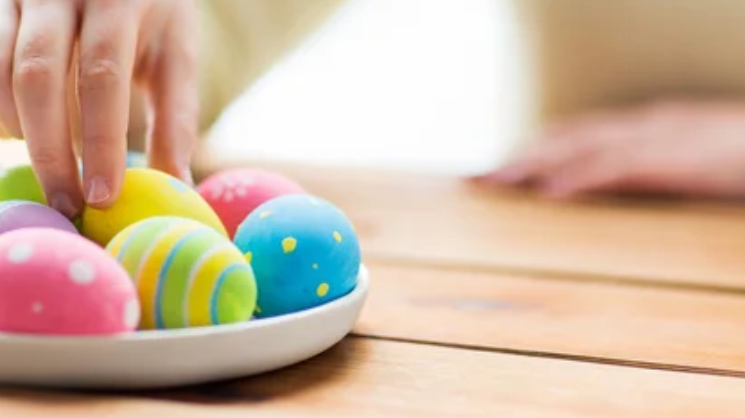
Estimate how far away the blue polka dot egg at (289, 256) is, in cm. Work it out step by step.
Edge pixels: (250, 265), (356, 234)
Physical span ≈ 5.7 cm
Span in pixels = √((356 − 250)² + (265 − 234)²) = 110 px
Focal length ≈ 1270 px
Distance from the camera = focal length × physical span ÷ span in pixels = 1270 × 5.7 ÷ 110 = 65.8 cm
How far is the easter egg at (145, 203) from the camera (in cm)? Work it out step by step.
Edge pixels: (81, 229), (219, 217)
Physical span ≈ 7.7 cm
Span in pixels = √((219 − 81)² + (229 − 217)²) = 139 px
Distance from the camera = focal length × physical span ÷ span in pixels = 1270 × 7.7 ÷ 139 = 70.4 cm
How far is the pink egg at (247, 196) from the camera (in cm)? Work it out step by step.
Edge pixels: (225, 230), (299, 184)
Physical span ≈ 5.2 cm
Span in pixels = √((299 − 225)² + (230 − 184)²) = 87 px
Distance from the camera = focal length × physical span ÷ span in pixels = 1270 × 5.2 ÷ 87 = 75.9 cm
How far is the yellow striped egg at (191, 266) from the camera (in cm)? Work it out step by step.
Edge pixels: (111, 255), (245, 255)
Physical span ≈ 6.3 cm
Span in pixels = 245 − 111 = 134 px
Distance from the camera = focal length × physical span ÷ span in pixels = 1270 × 6.3 ÷ 134 = 59.7 cm
